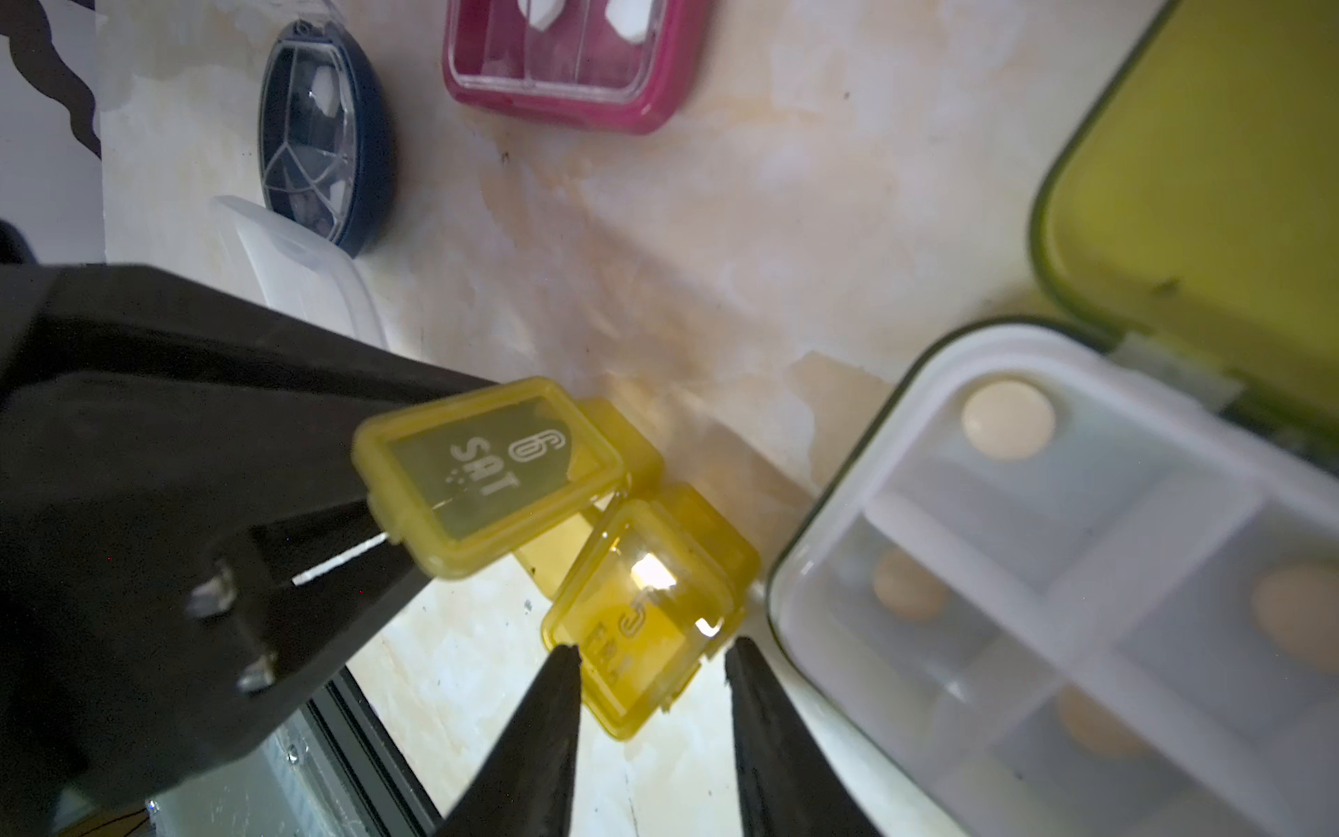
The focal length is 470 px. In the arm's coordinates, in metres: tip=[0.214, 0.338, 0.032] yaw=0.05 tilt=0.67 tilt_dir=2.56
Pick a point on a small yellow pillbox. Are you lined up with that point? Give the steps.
Small yellow pillbox: pixel (646, 632)
Spot straight below the gripper: (659, 676)
Gap right in the picture ≈ -0.002 m
Gap up in the picture ≈ 0.009 m
Picture right, in the arm's axes = (cos(yaw), sin(yaw)) = (cos(0.05), sin(0.05)) = (0.999, 0.050)
Picture up, in the arm's axes = (-sin(yaw), cos(yaw)) = (-0.050, 0.999)
Move = gap right · picture right + gap up · picture up = -0.002 · (0.999, 0.050) + 0.009 · (-0.050, 0.999) = (-0.002, 0.009) m
New position = tip + move = (0.214, 0.338) + (-0.002, 0.009) = (0.212, 0.347) m
Distance to move = √((-0.002)² + 0.009²) = 0.009 m
Lined up (within 0.02 m)? 0.009 < 0.02, so yes
